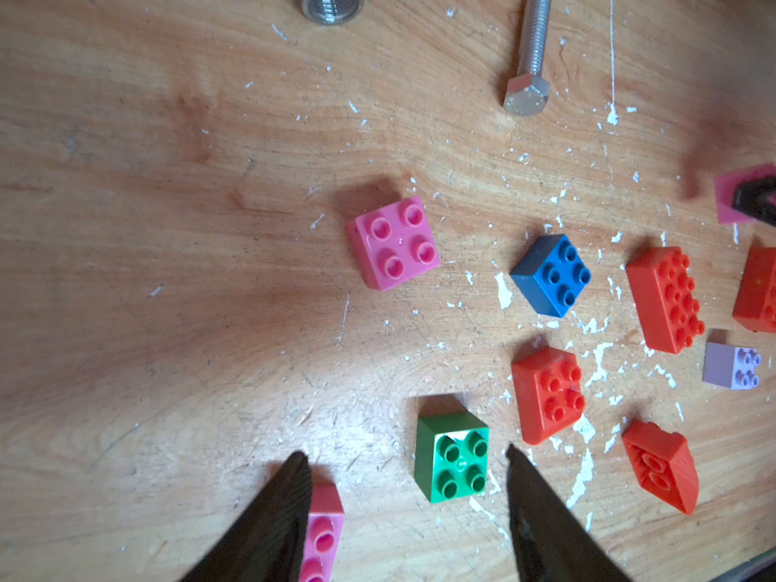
Which is nearer the fingertip pads, the green brick at pixel (452, 457) or the lilac brick at pixel (731, 364)? green brick
Which way and how far, on each of its three axes, should the hand travel to reach the blue brick at pixel (551, 275) (cm)? Use signs: + is right and down and forward. 8.2, -1.1, 9.9
distance from fingertips to the hex bolt at pixel (529, 66) (cm)? 18.8
